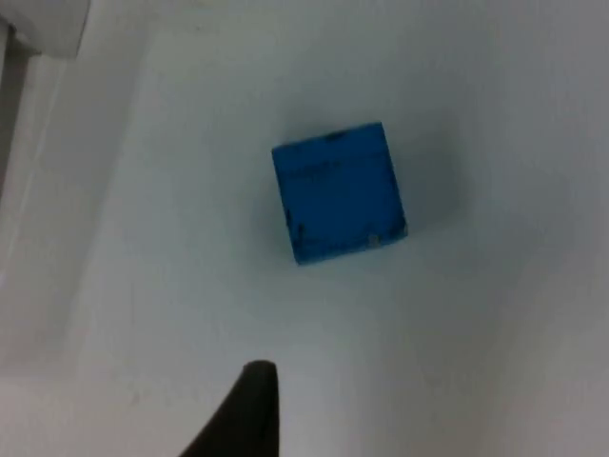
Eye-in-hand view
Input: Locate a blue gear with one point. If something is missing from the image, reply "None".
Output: None
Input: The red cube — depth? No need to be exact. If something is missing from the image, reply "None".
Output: None
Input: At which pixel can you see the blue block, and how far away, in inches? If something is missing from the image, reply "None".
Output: 339,202, 10 in
